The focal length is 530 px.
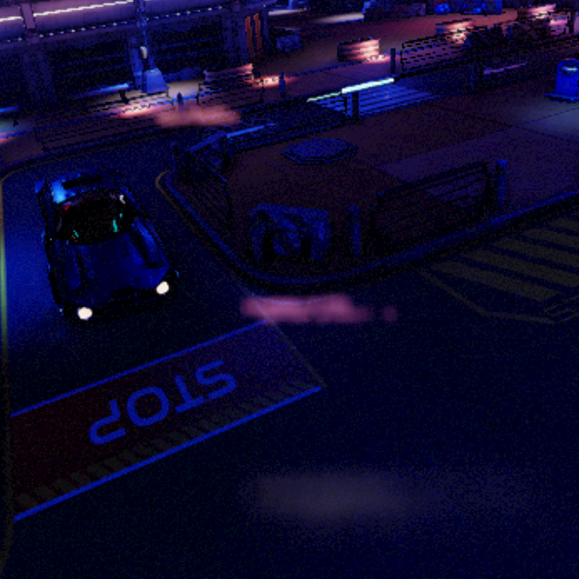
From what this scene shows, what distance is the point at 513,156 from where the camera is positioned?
550 inches

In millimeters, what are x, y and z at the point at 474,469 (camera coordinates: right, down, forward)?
(2075, 1973, 6809)

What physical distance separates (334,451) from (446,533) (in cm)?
147

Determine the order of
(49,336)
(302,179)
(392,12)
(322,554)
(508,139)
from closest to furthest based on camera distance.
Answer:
1. (322,554)
2. (49,336)
3. (302,179)
4. (508,139)
5. (392,12)

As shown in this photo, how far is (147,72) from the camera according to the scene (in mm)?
23552

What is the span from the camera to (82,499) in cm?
669

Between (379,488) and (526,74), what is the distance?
2043 centimetres

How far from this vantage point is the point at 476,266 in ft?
33.6

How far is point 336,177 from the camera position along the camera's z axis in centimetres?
1369

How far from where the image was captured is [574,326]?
873 centimetres

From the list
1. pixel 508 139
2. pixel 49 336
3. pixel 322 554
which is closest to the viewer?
pixel 322 554

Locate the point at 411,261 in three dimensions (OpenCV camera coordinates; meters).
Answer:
(2.27, -0.63, 10.49)

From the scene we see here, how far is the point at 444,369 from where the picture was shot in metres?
8.14

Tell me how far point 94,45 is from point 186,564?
24081 mm

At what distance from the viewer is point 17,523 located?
6.48m

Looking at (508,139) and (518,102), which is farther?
(518,102)

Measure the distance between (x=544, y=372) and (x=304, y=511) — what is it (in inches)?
153

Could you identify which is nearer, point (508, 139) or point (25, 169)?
point (508, 139)

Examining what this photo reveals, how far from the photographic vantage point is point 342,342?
8.72 metres

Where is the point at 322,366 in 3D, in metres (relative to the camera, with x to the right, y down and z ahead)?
(0.45, 1.06, 8.32)

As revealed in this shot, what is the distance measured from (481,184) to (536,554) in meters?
8.63

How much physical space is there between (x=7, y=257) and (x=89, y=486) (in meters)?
7.09

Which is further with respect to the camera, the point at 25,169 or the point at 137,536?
the point at 25,169
